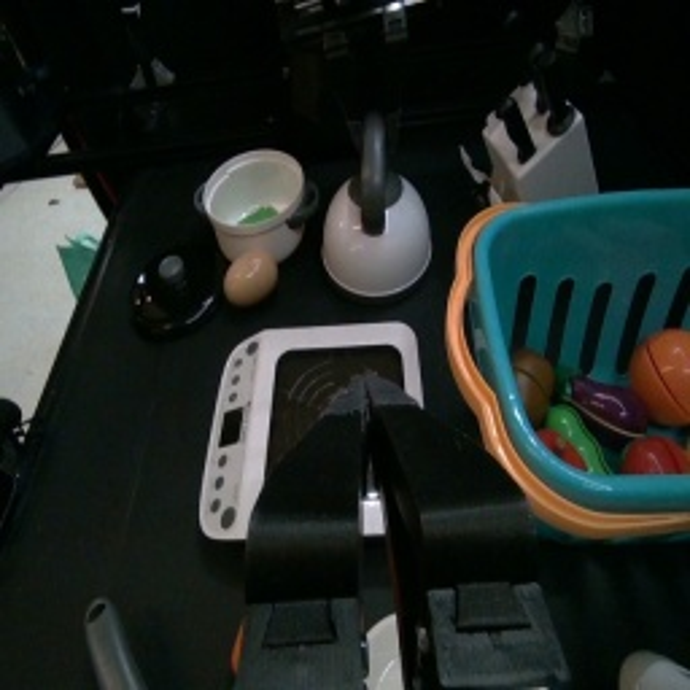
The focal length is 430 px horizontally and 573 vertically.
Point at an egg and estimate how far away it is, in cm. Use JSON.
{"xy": [249, 278], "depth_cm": 43.9}
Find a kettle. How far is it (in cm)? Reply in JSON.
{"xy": [378, 246], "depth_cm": 42.1}
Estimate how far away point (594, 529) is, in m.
0.20
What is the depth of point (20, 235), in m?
1.84
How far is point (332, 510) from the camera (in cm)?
7.5
